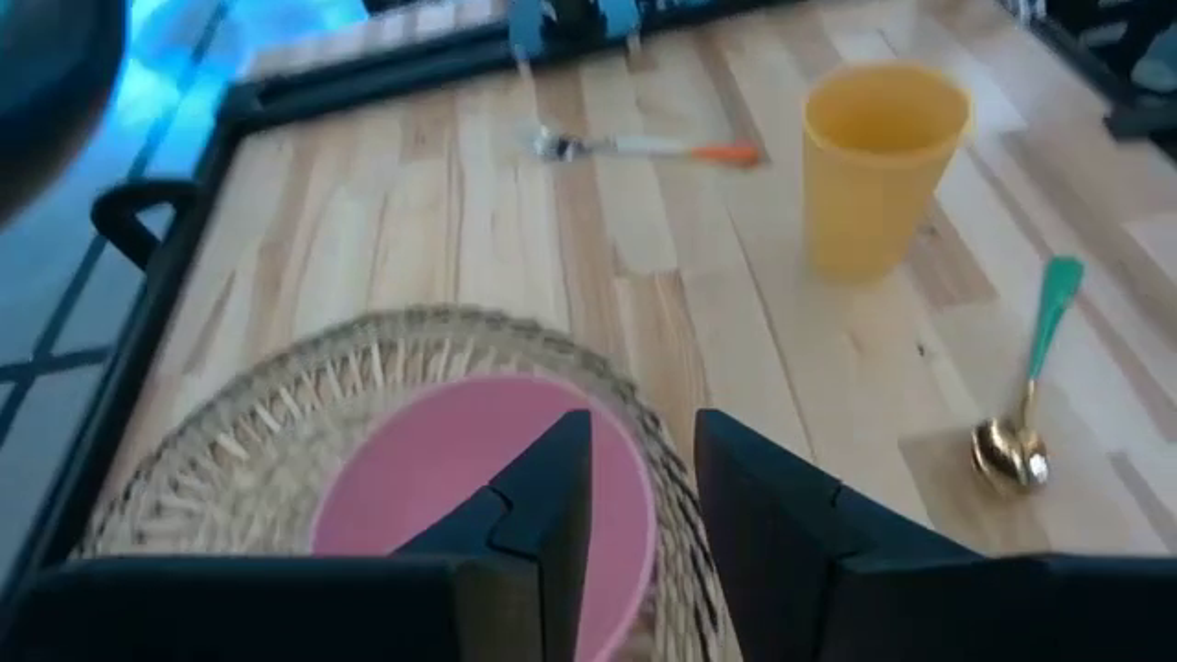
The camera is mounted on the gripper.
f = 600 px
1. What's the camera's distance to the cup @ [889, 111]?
About 31.9 cm from the camera.
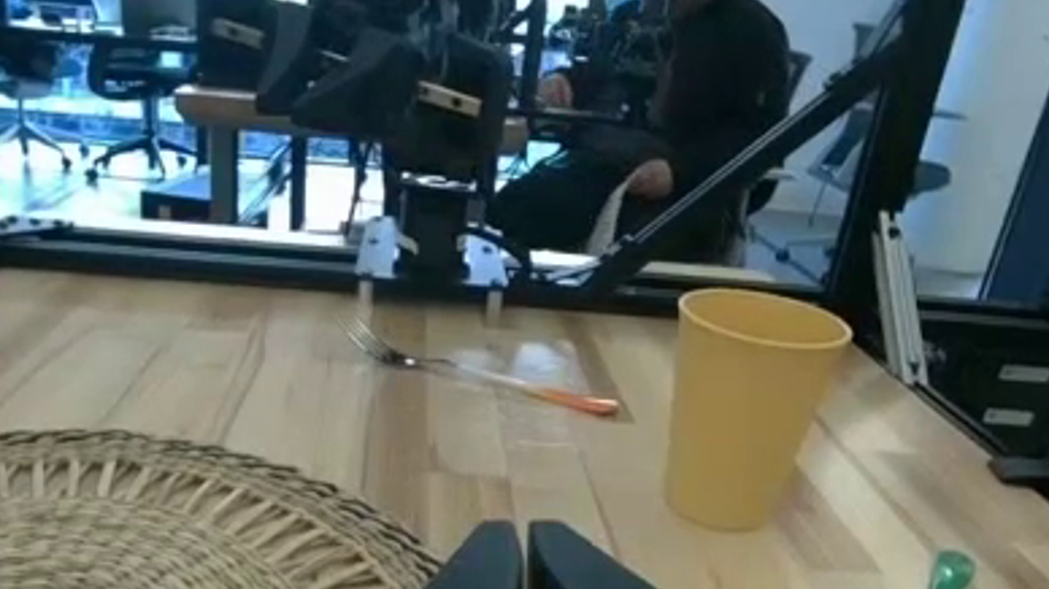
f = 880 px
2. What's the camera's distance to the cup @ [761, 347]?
About 39.0 cm from the camera.
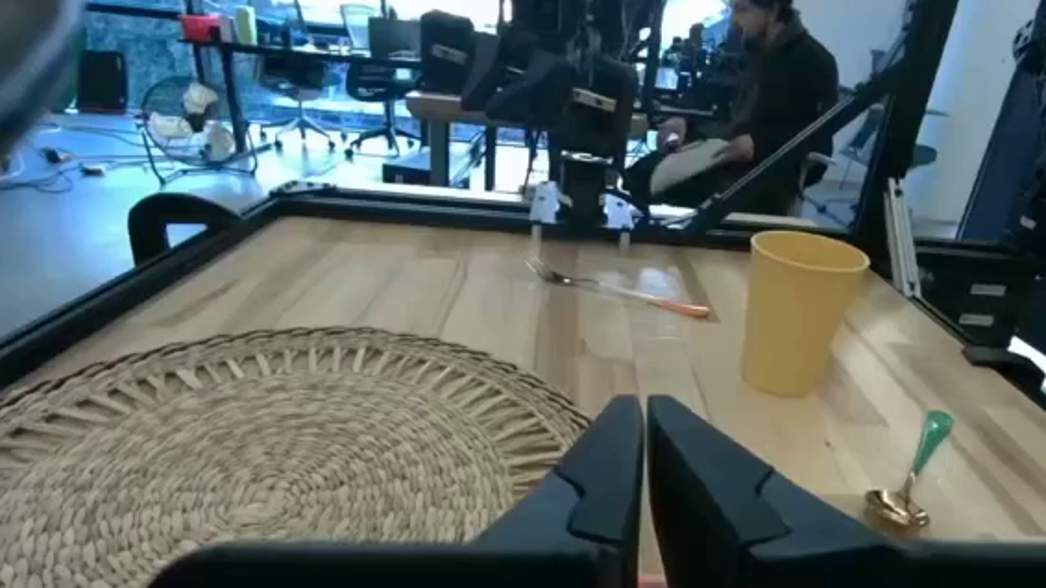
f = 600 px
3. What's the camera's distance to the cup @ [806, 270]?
About 38.9 cm from the camera.
